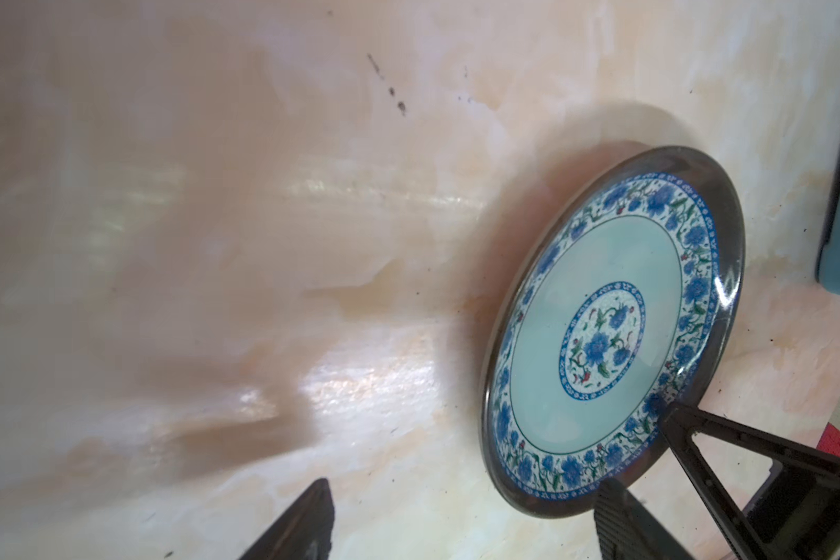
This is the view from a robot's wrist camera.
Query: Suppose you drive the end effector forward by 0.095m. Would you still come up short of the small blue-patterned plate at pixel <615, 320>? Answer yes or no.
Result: No.
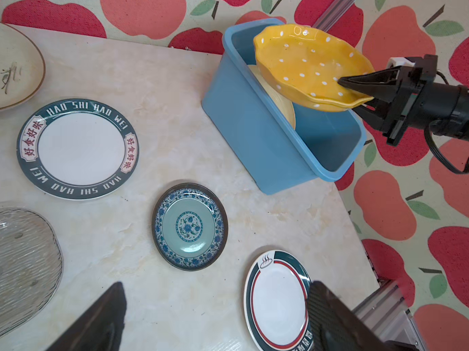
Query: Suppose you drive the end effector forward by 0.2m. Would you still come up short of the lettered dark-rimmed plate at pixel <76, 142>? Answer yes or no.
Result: Yes.
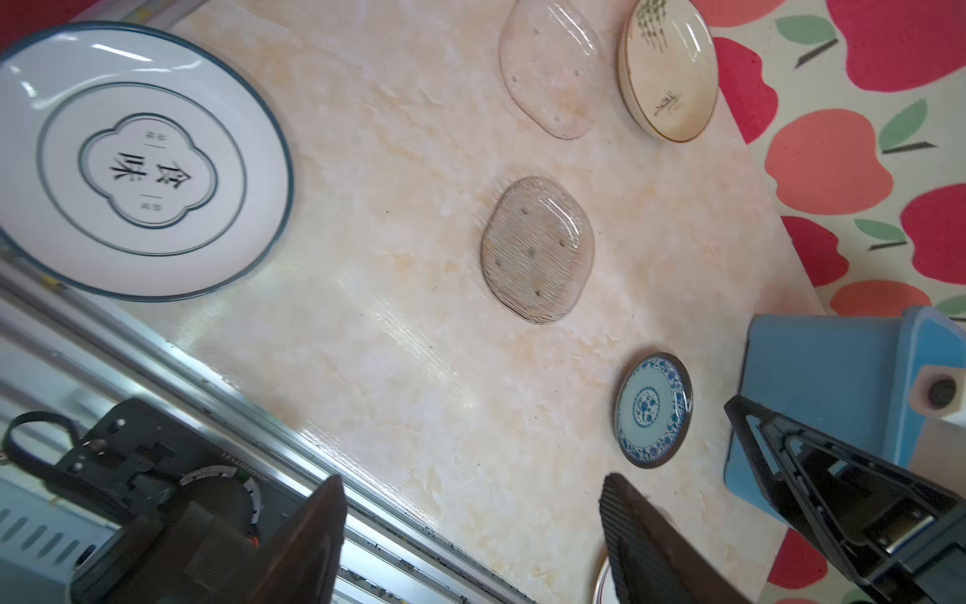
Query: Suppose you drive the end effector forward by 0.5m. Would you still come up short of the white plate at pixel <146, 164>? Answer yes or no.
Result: No.
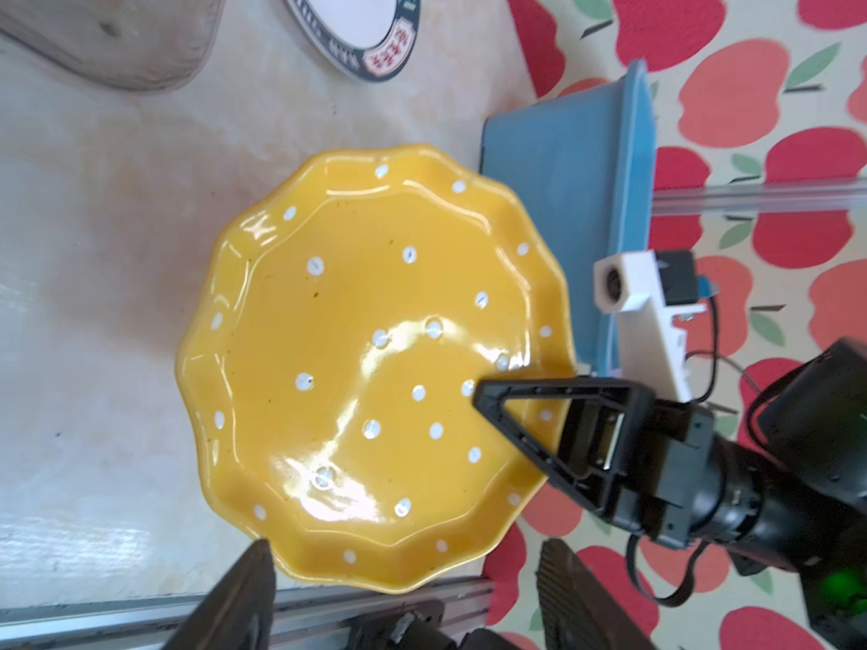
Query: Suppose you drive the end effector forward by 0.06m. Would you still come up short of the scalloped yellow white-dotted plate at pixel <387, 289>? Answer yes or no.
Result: Yes.
